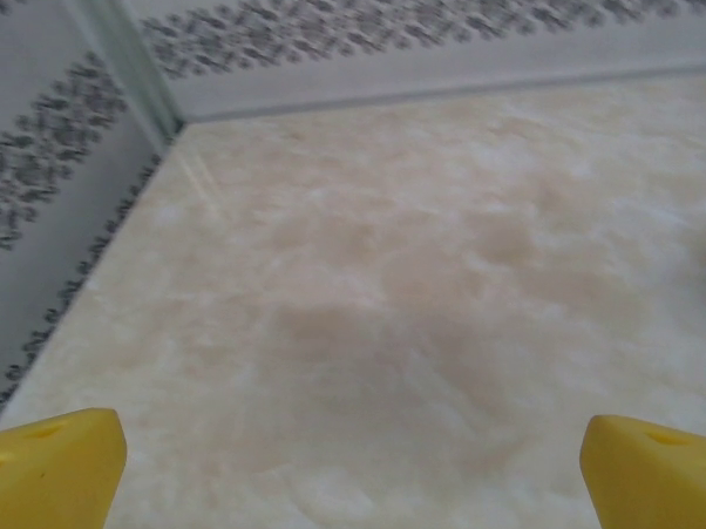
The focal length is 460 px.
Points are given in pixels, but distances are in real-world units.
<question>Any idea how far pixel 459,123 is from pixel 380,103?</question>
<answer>approx. 0.096 meters</answer>
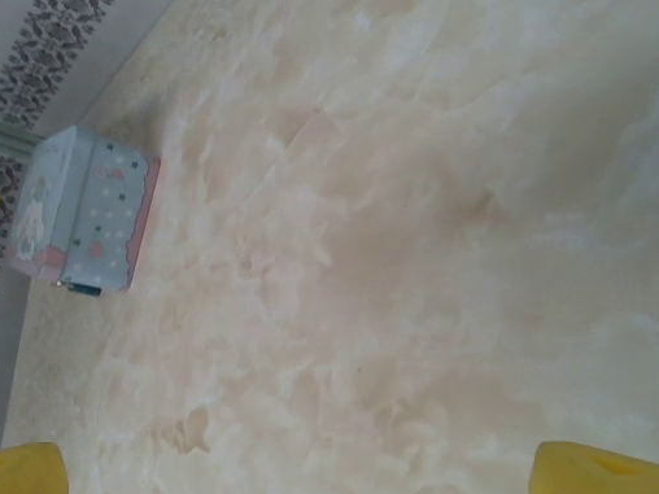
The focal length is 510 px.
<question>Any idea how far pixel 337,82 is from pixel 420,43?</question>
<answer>approx. 0.056 meters</answer>
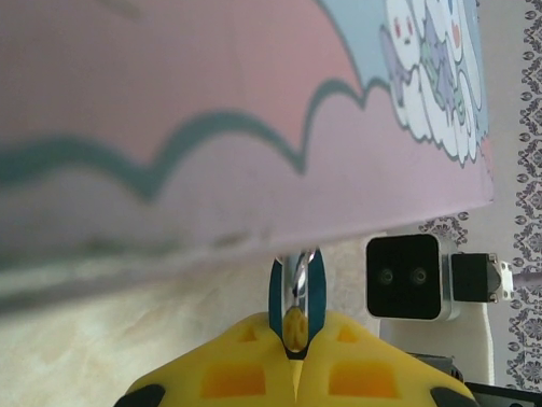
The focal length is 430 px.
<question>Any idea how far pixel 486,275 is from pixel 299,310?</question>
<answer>approx. 0.144 meters</answer>
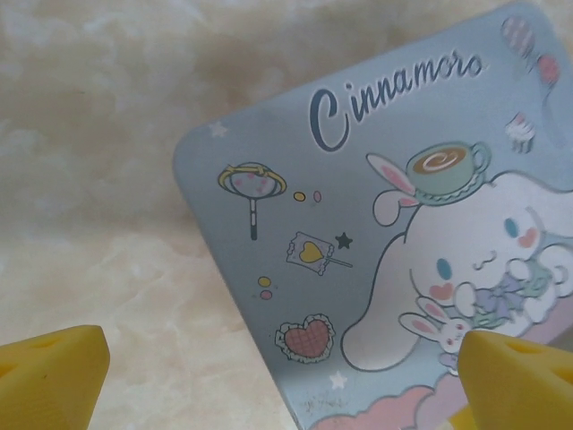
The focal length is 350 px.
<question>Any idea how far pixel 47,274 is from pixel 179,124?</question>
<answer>approx. 0.101 meters</answer>
